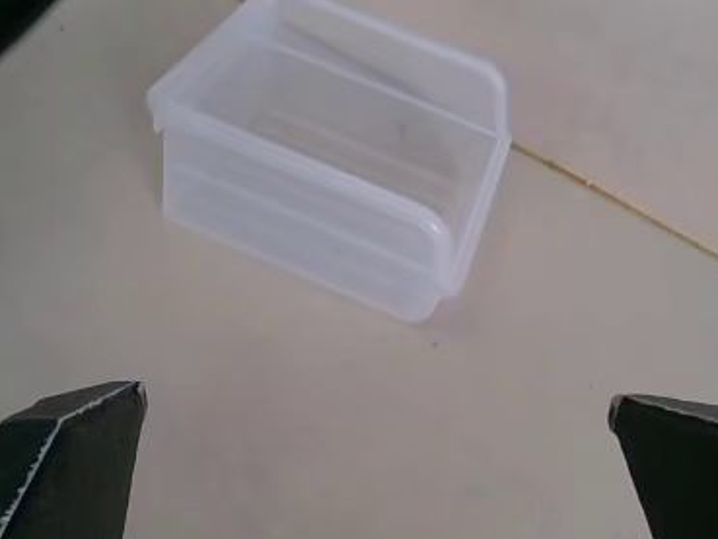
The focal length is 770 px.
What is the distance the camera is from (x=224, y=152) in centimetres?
23.2

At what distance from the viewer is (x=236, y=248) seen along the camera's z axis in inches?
10.04

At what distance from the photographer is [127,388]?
0.316 feet

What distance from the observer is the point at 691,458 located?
84 millimetres

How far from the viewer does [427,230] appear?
239 mm

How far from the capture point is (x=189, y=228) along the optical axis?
10.07 inches

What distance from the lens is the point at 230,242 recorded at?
254 millimetres

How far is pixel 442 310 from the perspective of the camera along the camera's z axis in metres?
0.261

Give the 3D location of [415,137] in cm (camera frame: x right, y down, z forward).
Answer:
(2.1, -5.0, 29.9)

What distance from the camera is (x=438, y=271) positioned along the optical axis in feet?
0.806
